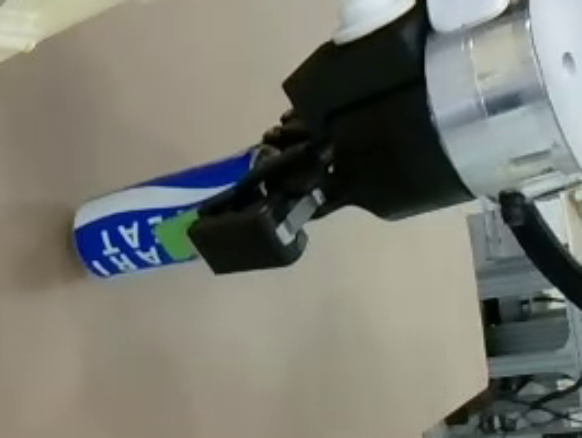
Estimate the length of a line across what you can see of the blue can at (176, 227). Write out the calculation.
Physical size ≈ 4.9 cm
Endpoints: (161, 179), (187, 262)
Size in pixels = √((187 - 161)² + (262 - 179)²) = 87 px
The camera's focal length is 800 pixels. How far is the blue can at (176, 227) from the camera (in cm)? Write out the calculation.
Distance = focal length × physical size / size in pixels = 800 × 4.9 / 87 = 45.1 cm
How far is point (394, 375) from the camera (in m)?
0.831
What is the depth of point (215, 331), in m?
0.592
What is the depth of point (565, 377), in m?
2.465
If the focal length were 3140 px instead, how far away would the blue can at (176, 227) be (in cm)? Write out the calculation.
Distance = focal length × physical size / size in pixels = 3140 × 4.9 / 87 = 176.9 cm
